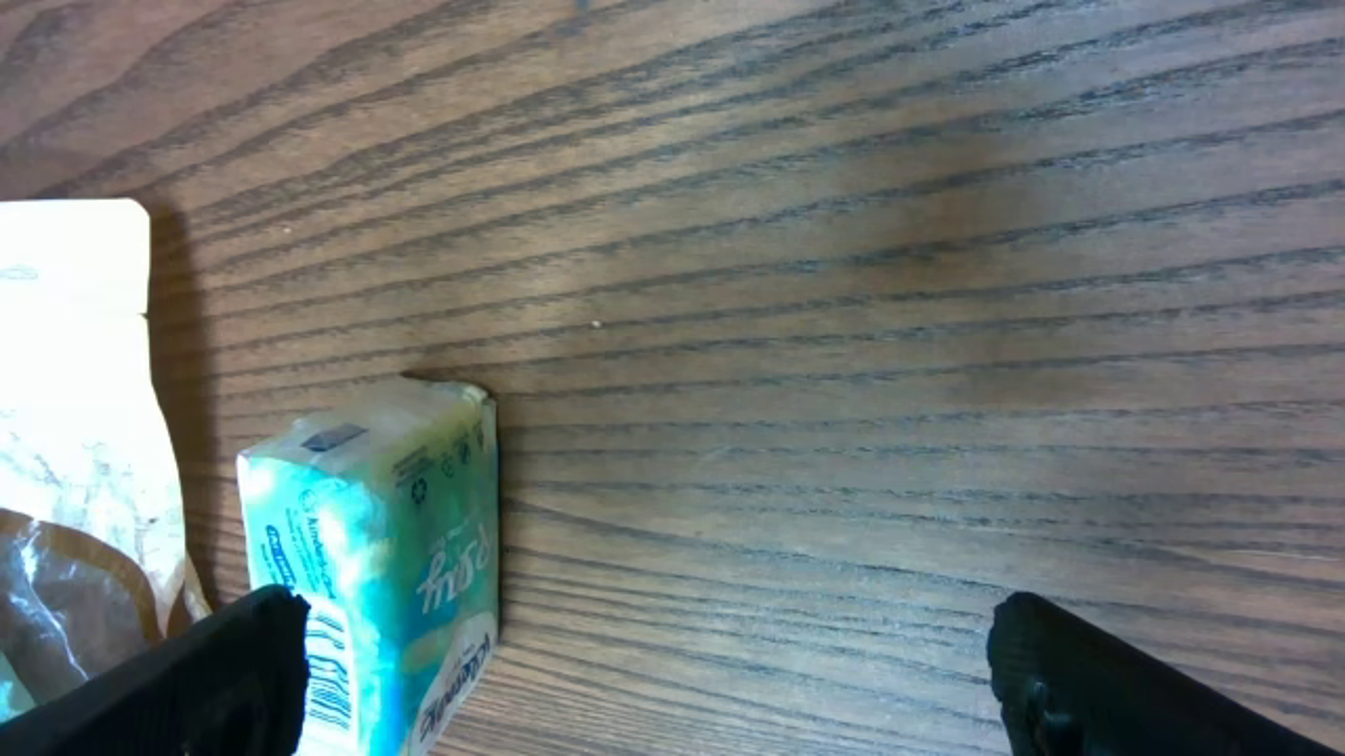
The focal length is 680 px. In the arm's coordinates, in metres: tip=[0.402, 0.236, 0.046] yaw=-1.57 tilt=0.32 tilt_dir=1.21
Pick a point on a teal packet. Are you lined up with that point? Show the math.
Teal packet: pixel (370, 484)
Spot straight below the gripper: (740, 471)
Error right in the picture ~ -0.056 m
Error up in the picture ~ 0.009 m
Picture right, in the arm's axes = (cos(yaw), sin(yaw)) = (cos(-1.57), sin(-1.57)) = (0.001, -1.000)
Picture up, in the arm's axes = (-sin(yaw), cos(yaw)) = (1.000, 0.001)
Move = error right * picture right + error up * picture up = -0.056 * (0.001, -1.000) + 0.009 * (1.000, 0.001) = (0.009, 0.056) m
New position = tip + move = (0.402, 0.236) + (0.009, 0.056) = (0.411, 0.292) m
Distance to move = sqrt(0.009**2 + 0.056**2) = 0.057 m
Lined up (within 0.02 m)? 0.057 >= 0.02, so no
